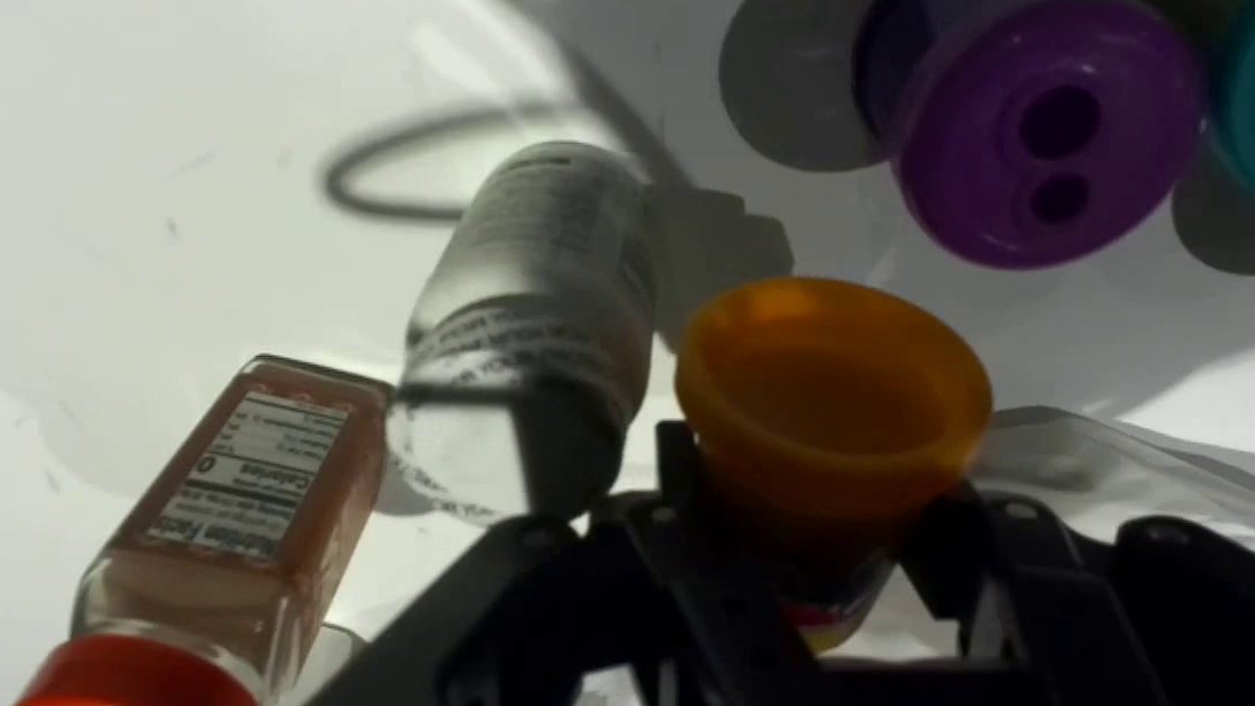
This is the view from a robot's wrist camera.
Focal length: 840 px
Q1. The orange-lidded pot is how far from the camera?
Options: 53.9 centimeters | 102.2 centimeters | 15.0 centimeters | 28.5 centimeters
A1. 15.0 centimeters

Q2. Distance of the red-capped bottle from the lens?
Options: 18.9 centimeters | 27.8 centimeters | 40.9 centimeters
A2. 18.9 centimeters

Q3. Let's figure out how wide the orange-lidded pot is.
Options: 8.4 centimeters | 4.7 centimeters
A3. 4.7 centimeters

